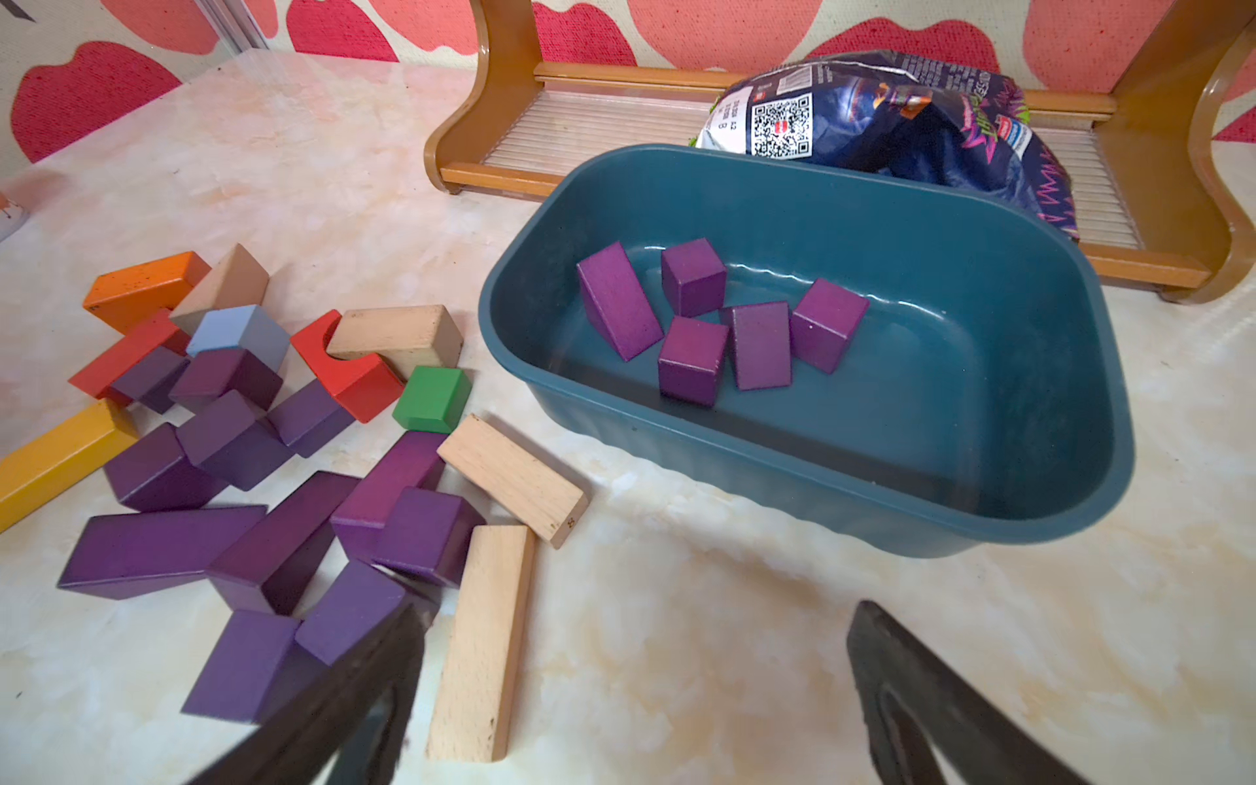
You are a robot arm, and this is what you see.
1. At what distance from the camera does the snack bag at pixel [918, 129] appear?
23.4cm
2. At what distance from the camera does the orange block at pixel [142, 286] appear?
28.1cm
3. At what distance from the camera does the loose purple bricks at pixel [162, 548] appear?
19.7cm
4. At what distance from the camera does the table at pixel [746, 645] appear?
17.3cm
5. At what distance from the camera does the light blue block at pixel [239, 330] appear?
25.2cm
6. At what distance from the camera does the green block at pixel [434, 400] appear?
23.2cm
